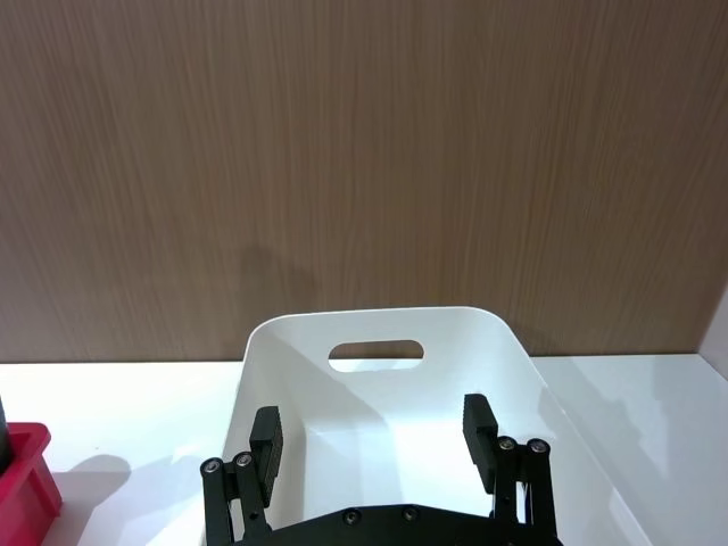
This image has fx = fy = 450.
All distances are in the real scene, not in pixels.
Question: Can you estimate how far the point at (560, 280) is from the point at (146, 154)?
Answer: 40.6 centimeters

Question: Can you see whether the point at (565, 390) or the point at (146, 154) is farther from the camera?
Answer: the point at (565, 390)

Question: I need the actual distance from the point at (565, 390) to the point at (113, 279), not the on-screen one.
Answer: 46.7 centimeters

Question: Depth estimate for the point at (445, 196), please.
Answer: 40.5 centimeters

Question: what's the real distance the point at (651, 34) to the point at (445, 196)
Answer: 19.8 centimeters

Question: Is the point at (113, 279) less than 60 centimeters from the camera? Write 1 for yes and 0 for no.
Answer: 1

